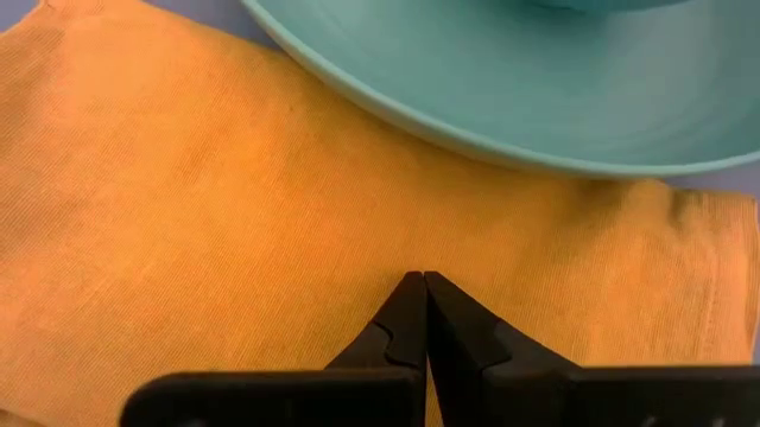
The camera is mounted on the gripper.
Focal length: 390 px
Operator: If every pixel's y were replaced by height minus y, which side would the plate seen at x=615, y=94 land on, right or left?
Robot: right
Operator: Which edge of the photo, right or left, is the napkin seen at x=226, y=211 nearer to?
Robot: left
